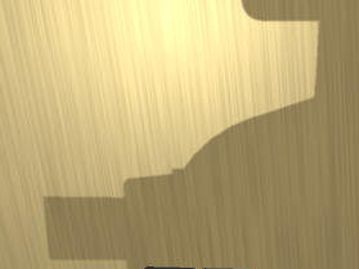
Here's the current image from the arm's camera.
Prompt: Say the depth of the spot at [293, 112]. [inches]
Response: 5.2 in

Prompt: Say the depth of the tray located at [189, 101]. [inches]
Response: 5.3 in

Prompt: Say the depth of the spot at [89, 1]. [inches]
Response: 5.1 in

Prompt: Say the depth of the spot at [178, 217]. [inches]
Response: 5.7 in

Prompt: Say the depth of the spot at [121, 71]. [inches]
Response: 5.3 in

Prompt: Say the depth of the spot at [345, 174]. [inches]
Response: 5.3 in

